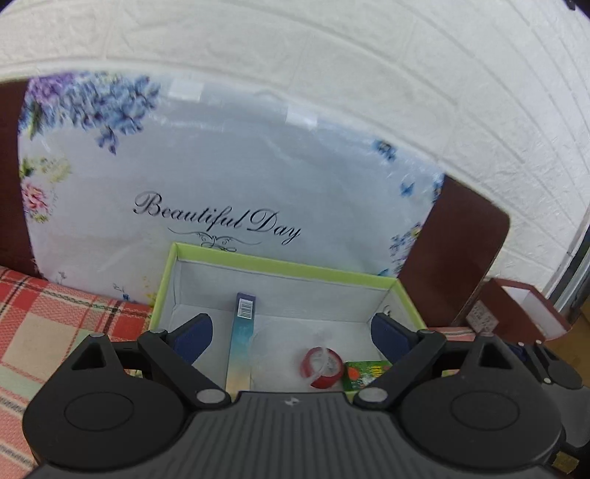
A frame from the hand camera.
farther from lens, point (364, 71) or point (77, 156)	point (364, 71)
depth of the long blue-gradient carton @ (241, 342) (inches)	10.1
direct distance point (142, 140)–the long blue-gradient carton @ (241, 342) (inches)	8.5
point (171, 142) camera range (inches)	8.6
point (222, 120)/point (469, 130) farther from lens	point (469, 130)
